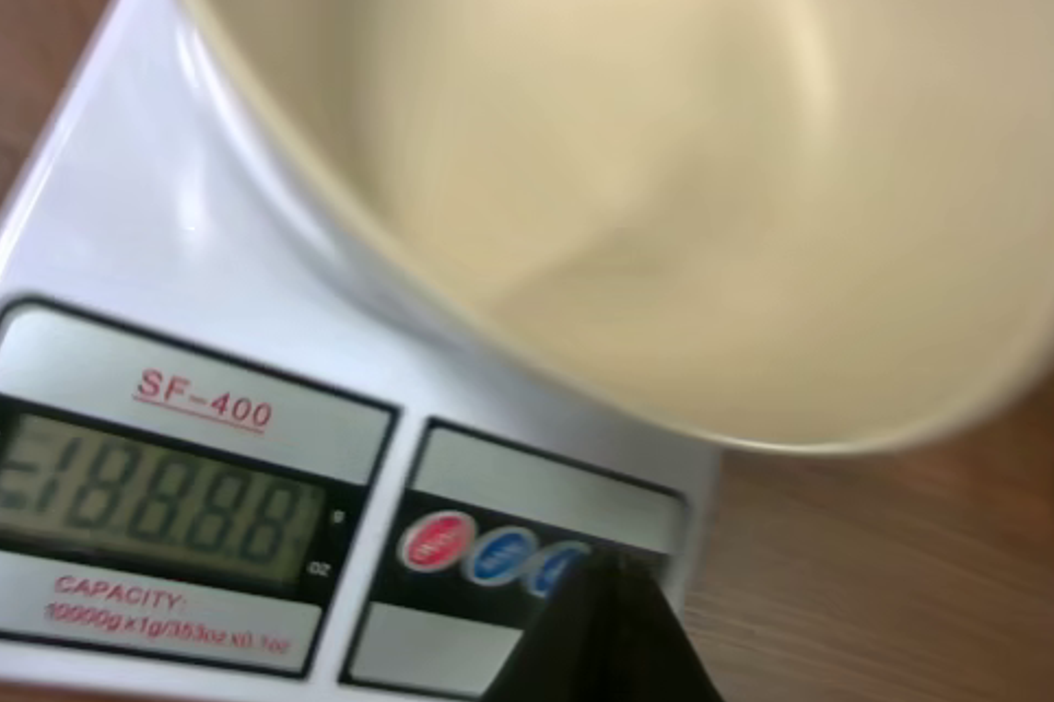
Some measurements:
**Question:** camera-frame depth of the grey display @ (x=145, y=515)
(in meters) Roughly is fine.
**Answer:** ~0.12 meters.

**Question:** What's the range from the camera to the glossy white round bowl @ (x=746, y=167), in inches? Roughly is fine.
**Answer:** ~7 inches.

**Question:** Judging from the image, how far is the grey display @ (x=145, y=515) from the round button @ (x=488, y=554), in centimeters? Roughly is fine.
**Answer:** ~6 centimeters.

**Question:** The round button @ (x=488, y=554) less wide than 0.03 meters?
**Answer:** Yes.

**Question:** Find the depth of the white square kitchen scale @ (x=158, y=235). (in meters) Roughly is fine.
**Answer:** ~0.13 meters.

